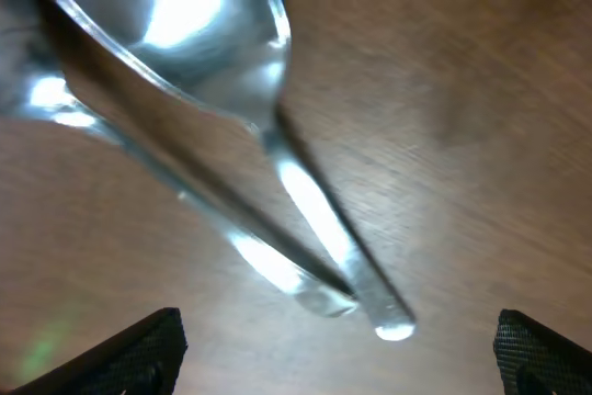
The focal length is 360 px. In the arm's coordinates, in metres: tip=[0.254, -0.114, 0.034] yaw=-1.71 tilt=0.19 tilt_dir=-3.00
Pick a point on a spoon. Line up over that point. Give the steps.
Spoon: pixel (30, 94)
Spot straight below the gripper: (329, 222)
Gap right in the image ≈ -0.083 m
Gap up in the image ≈ 0.049 m
Image right, in the arm's axes = (cos(yaw), sin(yaw)) = (cos(-1.71), sin(-1.71)) = (-0.139, -0.990)
Image up, in the arm's axes = (-sin(yaw), cos(yaw)) = (0.990, -0.139)
Move = gap right × image right + gap up × image up = -0.083 × (-0.139, -0.990) + 0.049 × (0.990, -0.139) = (0.060, 0.075) m
Goal = tip + move = (0.254, -0.114) + (0.060, 0.075) = (0.314, -0.039) m
Distance to move = √(0.060² + 0.075²) = 0.096 m
Lined up before moving (within 0.02 m)? 0.096 ≥ 0.02, so no
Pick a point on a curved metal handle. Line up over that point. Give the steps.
Curved metal handle: pixel (388, 313)
Spot straight below the gripper: (329, 222)
Gap right in the image ≈ 0.027 m
Gap up in the image ≈ -0.054 m
Image right, in the arm's axes = (cos(yaw), sin(yaw)) = (cos(-1.71), sin(-1.71)) = (-0.139, -0.990)
Image up, in the arm's axes = (-sin(yaw), cos(yaw)) = (0.990, -0.139)
Move = gap right × image right + gap up × image up = 0.027 × (-0.139, -0.990) + (-0.054) × (0.990, -0.139) = (-0.057, -0.019) m
Goal = tip + move = (0.254, -0.114) + (-0.057, -0.019) = (0.197, -0.133) m
Distance to move = √((-0.057)² + (-0.019)²) = 0.060 m
Lined up before moving (within 0.02 m)? 0.060 ≥ 0.02, so no
